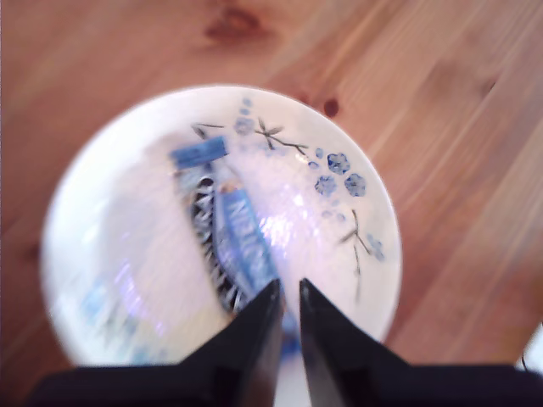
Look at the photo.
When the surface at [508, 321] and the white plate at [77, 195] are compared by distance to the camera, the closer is the white plate at [77, 195].
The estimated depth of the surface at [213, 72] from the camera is 26 centimetres.
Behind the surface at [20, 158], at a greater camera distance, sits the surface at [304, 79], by 4 centimetres.
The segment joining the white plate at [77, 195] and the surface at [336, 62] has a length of 20 centimetres.
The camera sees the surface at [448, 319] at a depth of 27 centimetres.
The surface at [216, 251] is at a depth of 22 centimetres.
